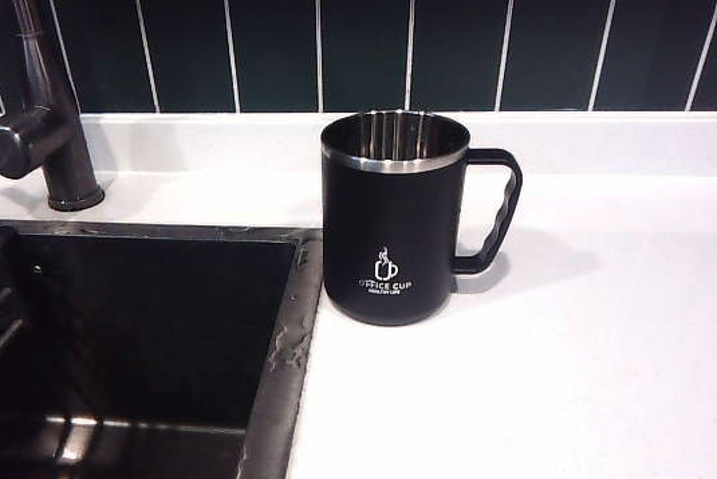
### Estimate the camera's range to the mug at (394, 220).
336mm

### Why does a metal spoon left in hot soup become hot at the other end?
Metal conducts heat well, so heat travels along the spoon from the soup to the other end.

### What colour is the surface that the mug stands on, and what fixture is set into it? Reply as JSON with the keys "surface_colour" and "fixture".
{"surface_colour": "white", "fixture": "sink"}

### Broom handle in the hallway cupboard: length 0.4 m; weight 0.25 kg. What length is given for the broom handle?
The broom handle's length is given as 0.4 m.

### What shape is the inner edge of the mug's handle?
The inner edge of the handle is wavy, with a series of finger-like bumps.

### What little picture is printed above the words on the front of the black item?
A steaming cup

